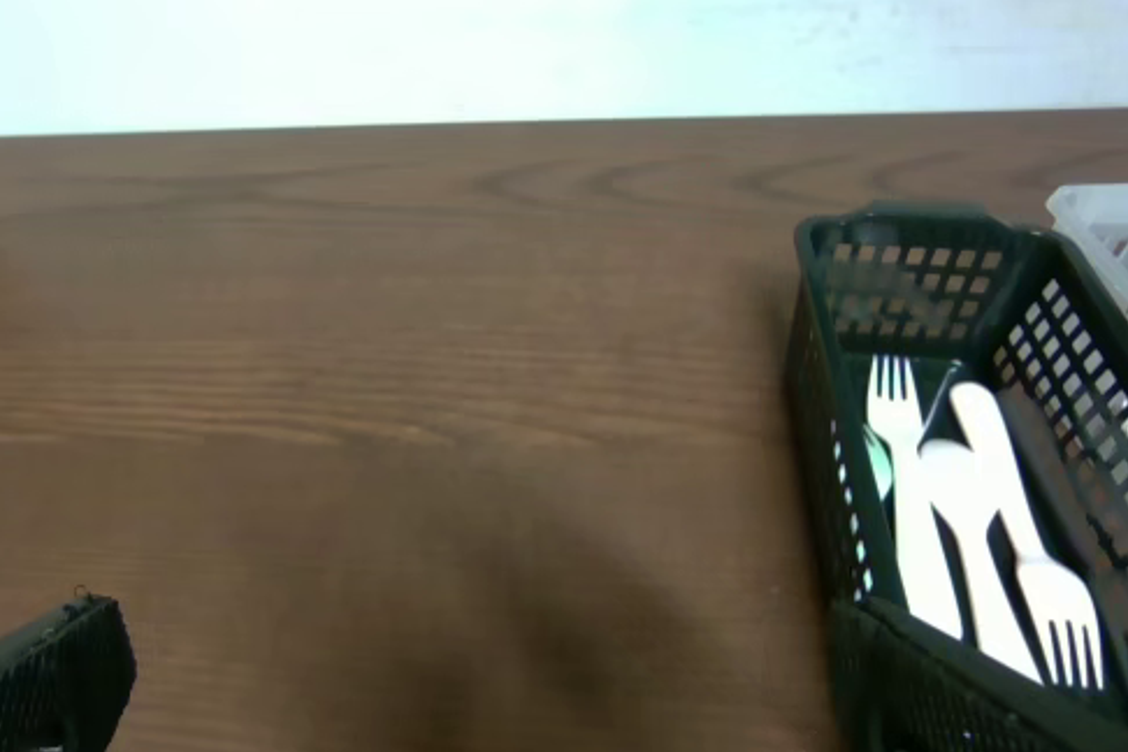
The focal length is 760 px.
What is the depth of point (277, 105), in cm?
64.7
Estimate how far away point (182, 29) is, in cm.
60.4
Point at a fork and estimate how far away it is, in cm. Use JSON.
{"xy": [1054, 590], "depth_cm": 31.7}
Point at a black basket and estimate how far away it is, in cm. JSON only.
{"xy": [945, 288], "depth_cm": 39.0}
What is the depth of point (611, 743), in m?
0.293
